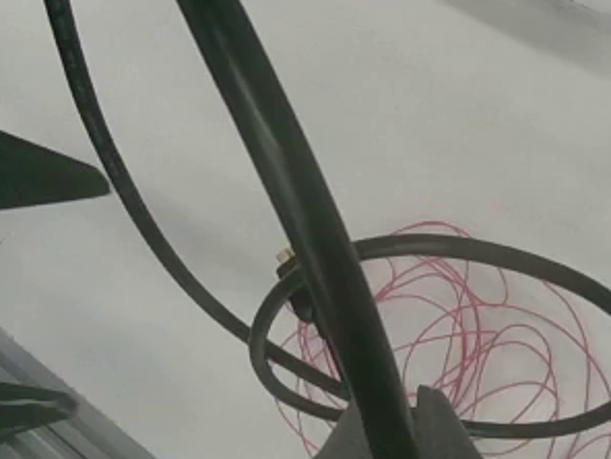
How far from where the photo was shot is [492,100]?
0.535 metres

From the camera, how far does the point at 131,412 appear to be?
1.817 feet

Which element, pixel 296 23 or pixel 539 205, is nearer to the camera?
pixel 539 205

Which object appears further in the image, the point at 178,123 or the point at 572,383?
the point at 178,123

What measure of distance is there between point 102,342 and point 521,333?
286mm

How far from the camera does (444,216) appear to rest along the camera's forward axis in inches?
20.58

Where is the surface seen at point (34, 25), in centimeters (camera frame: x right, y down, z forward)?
(-20.6, -15.6, 67.8)

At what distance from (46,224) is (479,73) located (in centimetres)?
32.7

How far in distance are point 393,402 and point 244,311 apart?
1.471 ft

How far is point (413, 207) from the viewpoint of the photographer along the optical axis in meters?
0.531

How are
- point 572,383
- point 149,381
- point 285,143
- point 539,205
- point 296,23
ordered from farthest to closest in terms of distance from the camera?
1. point 296,23
2. point 149,381
3. point 539,205
4. point 572,383
5. point 285,143

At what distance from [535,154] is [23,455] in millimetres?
401

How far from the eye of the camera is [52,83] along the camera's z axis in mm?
656

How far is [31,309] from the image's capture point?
602 mm

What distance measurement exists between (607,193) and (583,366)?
0.111 meters

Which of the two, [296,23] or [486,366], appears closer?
[486,366]

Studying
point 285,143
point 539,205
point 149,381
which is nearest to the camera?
point 285,143

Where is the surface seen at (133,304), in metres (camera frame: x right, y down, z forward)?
(-0.116, 0.052, 0.576)

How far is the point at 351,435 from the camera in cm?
11.2

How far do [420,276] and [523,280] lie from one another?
6.6 cm

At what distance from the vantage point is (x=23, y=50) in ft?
2.211

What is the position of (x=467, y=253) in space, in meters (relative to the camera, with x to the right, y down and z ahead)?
(0.105, 0.014, 0.510)

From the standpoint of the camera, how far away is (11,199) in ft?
1.113
